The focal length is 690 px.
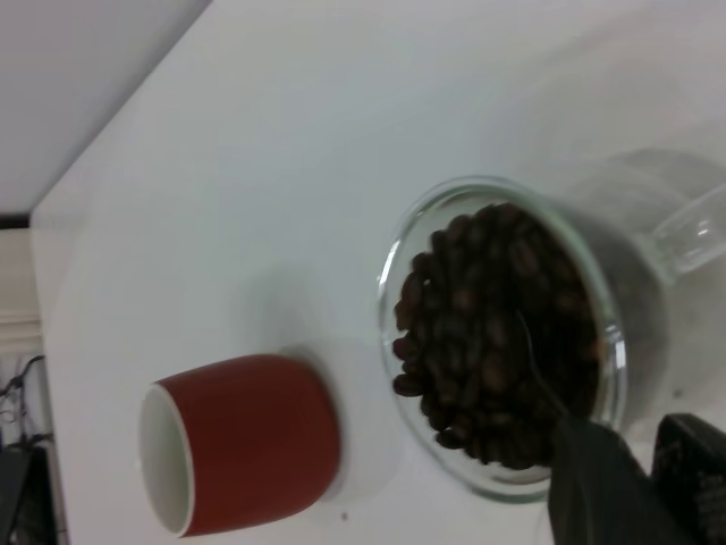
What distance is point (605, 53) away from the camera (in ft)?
0.76

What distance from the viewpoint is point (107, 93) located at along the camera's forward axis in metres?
0.57

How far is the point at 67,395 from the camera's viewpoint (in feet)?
2.75

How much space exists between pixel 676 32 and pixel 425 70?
11.3cm

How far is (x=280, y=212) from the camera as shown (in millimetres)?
406

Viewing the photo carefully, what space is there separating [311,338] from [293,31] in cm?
17.0

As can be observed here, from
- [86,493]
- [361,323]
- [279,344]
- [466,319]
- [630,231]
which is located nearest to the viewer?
[466,319]

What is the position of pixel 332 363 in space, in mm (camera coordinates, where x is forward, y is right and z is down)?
(379, -13, 47)

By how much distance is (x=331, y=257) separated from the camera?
0.37m

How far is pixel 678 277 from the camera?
0.22 metres

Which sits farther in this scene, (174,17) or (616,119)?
(174,17)

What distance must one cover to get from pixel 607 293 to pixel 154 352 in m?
0.48

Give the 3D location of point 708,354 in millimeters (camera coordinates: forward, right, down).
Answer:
(216, 109, 24)

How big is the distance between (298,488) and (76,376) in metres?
0.52

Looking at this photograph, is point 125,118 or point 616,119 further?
point 125,118

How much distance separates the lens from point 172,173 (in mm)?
525

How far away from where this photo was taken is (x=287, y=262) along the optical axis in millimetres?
406

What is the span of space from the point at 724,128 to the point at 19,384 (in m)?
1.40

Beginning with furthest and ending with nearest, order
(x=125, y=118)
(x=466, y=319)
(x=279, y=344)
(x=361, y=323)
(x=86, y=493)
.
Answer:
(x=86, y=493) → (x=125, y=118) → (x=279, y=344) → (x=361, y=323) → (x=466, y=319)

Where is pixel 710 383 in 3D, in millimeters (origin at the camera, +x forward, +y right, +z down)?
(217, 110, 33)

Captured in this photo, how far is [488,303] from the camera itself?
7.74 inches

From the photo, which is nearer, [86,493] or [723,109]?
[723,109]

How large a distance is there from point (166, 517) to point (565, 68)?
288 mm
